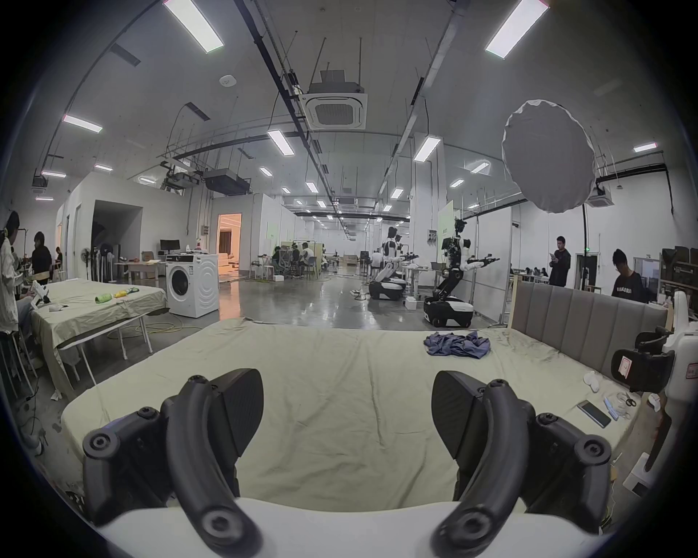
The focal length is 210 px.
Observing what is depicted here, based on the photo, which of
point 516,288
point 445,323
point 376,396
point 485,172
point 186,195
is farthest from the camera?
point 485,172

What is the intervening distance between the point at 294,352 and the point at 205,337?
1.561 ft

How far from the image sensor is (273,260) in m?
6.669

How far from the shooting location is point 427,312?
2.782 meters

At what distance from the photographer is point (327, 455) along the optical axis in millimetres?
330

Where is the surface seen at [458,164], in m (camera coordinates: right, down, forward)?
(4.400, -4.642, 6.697)

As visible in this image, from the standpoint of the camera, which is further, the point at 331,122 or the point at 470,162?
the point at 470,162

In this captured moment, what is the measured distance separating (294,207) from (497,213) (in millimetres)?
7519

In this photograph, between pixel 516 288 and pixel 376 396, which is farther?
pixel 516 288

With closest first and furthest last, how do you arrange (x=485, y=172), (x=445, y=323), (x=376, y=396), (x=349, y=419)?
(x=349, y=419)
(x=376, y=396)
(x=445, y=323)
(x=485, y=172)

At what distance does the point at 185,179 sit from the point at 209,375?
7.774m

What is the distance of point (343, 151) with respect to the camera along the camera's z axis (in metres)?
7.054

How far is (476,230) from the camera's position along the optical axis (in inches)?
128.98

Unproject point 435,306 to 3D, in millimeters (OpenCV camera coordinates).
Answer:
(1172, 359, 2619)

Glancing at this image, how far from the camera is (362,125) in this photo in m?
3.041

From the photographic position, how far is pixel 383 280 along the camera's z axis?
454.3 centimetres

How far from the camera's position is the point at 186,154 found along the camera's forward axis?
152.53 inches

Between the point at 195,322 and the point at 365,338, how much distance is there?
7.429 ft

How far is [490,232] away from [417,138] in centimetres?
478.0

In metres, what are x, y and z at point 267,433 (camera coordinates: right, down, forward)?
(-0.188, 0.357, 0.367)

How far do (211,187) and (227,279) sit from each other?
338.4cm

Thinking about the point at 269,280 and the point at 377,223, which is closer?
the point at 269,280

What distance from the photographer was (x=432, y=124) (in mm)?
4811
